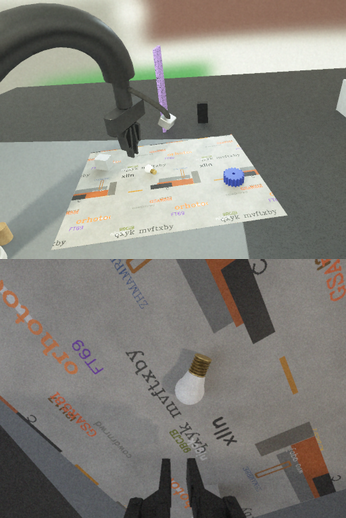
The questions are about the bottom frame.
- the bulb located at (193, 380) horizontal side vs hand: right
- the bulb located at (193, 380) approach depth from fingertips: 1.8 cm
